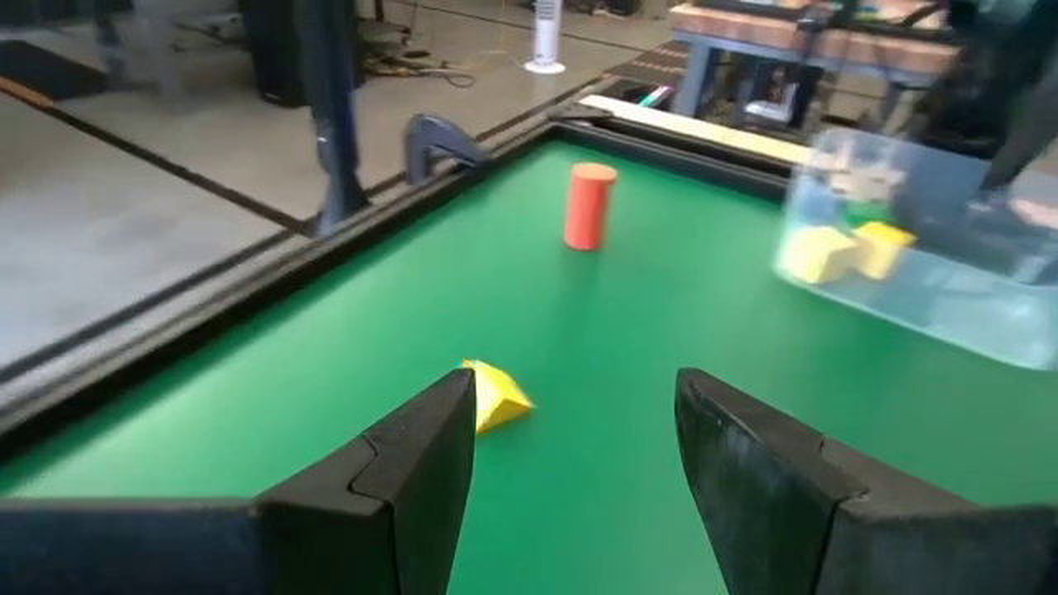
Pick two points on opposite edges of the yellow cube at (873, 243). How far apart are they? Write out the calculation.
True size ≈ 3.2 cm
Edges: (855, 230), (896, 260)
Size in the image = √((896 - 855)² + (260 - 230)²) = 51 px
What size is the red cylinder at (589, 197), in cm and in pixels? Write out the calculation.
True size ≈ 6.6 cm
Edges: (582, 250), (595, 164)
Size in the image = √((595 - 582)² + (250 - 164)²) = 87 px
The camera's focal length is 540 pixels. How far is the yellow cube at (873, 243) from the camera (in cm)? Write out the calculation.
Distance from the camera = focal length · true size / size in the image = 540 · 3.2 / 51 = 33.9 cm
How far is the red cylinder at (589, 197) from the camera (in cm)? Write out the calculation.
Distance from the camera = focal length · true size / size in the image = 540 · 6.6 / 87 = 41.0 cm
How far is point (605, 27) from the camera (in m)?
4.651
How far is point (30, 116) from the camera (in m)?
2.681
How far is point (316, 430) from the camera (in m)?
0.271
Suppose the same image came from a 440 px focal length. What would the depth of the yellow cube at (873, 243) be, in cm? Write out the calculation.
Distance from the camera = focal length · true size / size in the image = 440 · 3.2 / 51 = 27.6 cm
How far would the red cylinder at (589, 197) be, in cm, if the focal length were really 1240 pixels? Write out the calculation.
Distance from the camera = focal length · true size / size in the image = 1240 · 6.6 / 87 = 94.1 cm
